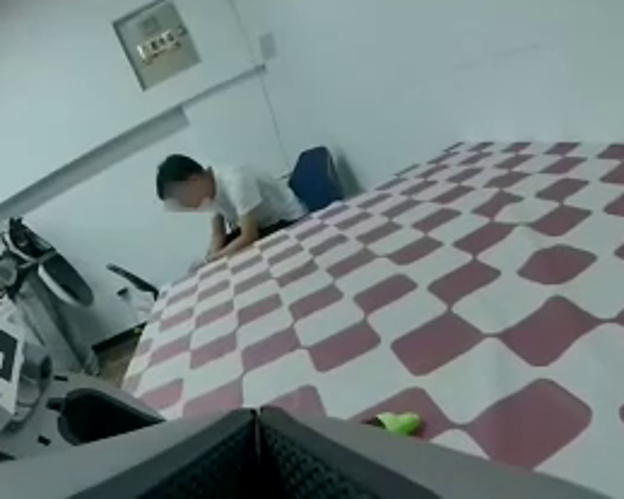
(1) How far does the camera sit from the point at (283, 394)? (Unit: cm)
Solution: 40 cm from the camera.
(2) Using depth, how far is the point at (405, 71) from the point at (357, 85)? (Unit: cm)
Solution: Best guess: 41 cm.
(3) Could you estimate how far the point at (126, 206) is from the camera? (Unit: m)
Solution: The camera is 2.54 m from the point at (126, 206).
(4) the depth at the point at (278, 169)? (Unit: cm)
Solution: Around 277 cm.
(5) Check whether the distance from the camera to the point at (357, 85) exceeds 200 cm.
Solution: no
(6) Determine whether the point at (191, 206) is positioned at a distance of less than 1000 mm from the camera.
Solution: no
